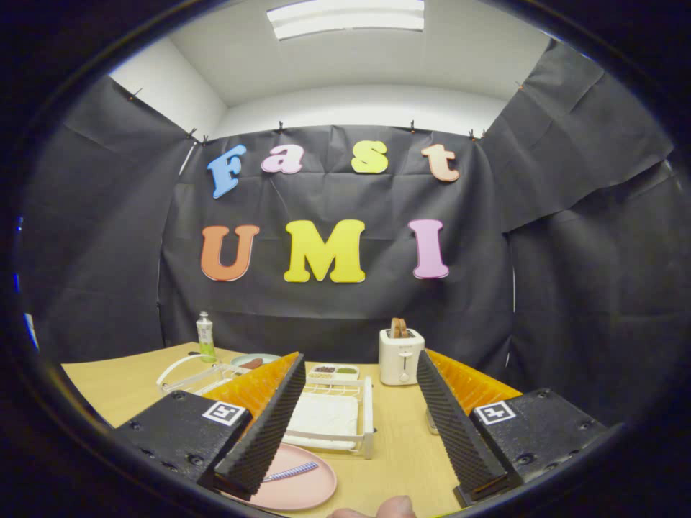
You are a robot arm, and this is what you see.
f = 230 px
pale dish pixel ... (251, 357)
the white dish rack depth from viewpoint ... 14.6 inches
